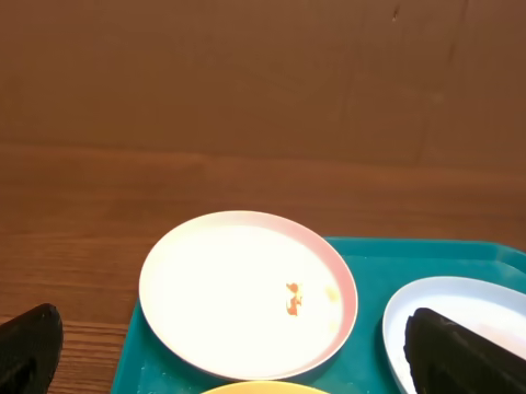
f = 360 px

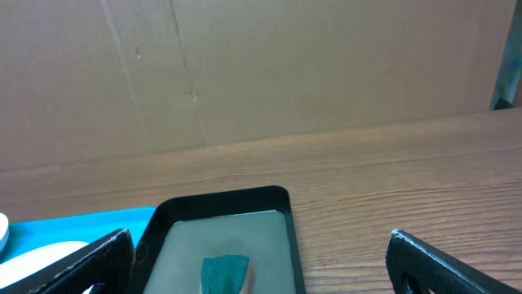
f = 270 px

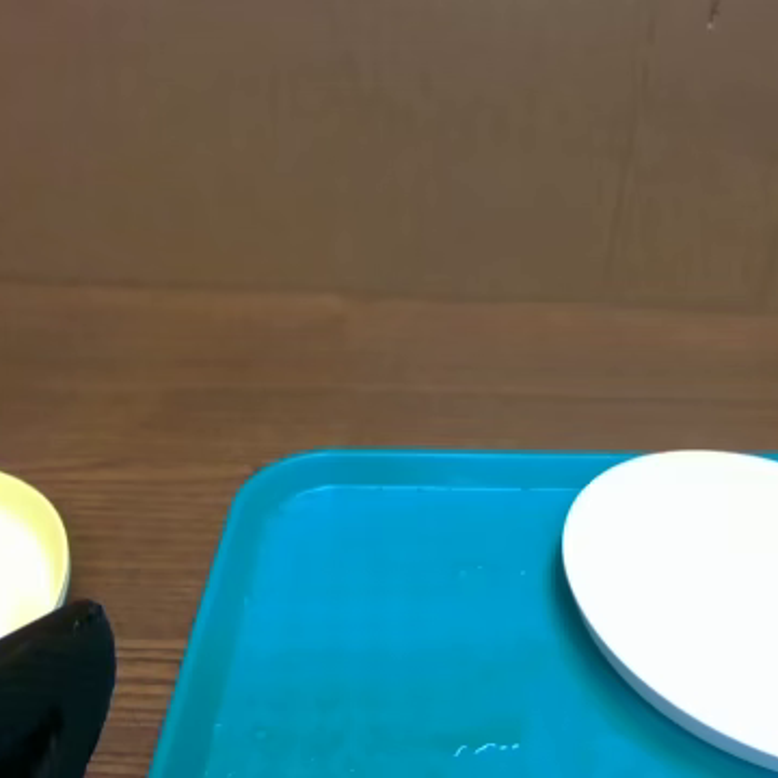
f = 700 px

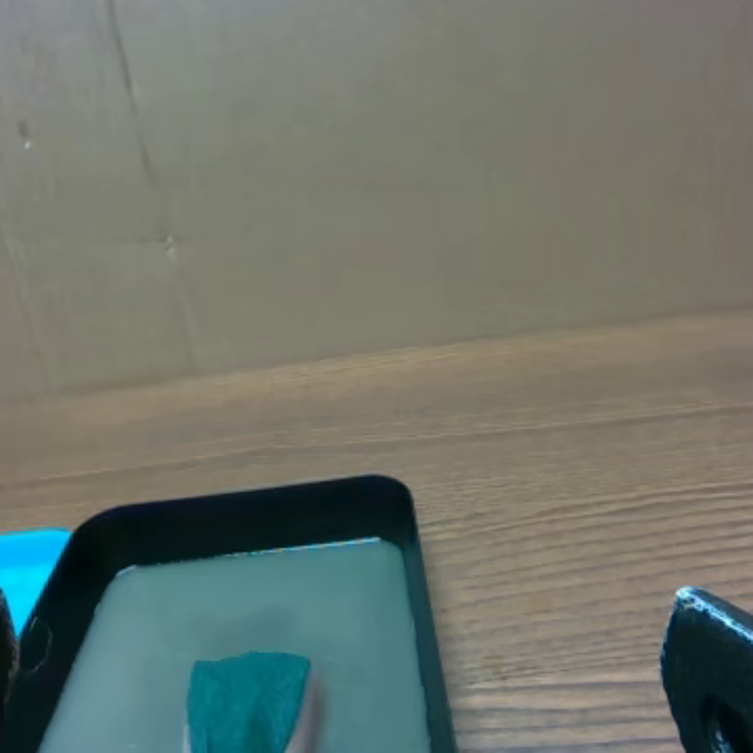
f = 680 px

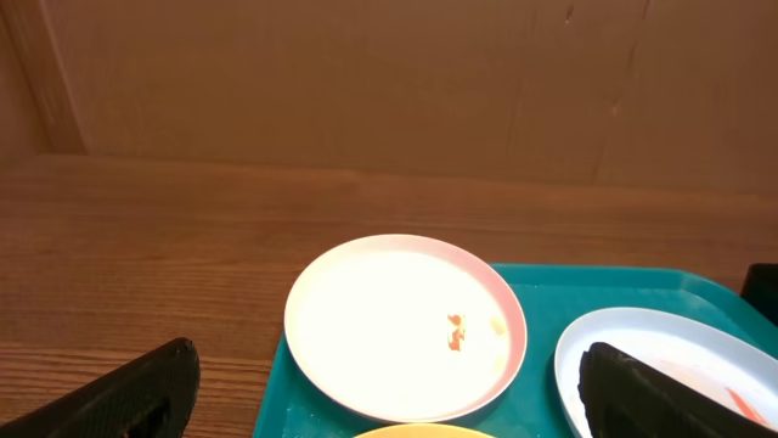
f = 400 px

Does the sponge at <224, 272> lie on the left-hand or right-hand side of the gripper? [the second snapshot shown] left
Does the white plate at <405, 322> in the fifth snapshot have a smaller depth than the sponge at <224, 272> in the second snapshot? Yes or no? No.
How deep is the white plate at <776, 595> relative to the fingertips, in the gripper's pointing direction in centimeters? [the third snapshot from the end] 17.7
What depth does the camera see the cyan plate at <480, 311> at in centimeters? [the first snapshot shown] 32.2
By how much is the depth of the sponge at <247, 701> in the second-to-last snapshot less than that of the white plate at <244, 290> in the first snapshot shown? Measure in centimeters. 6.2
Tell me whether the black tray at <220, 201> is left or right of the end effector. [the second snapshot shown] left
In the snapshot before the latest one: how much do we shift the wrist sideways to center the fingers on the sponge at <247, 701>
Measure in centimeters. 3.5 left
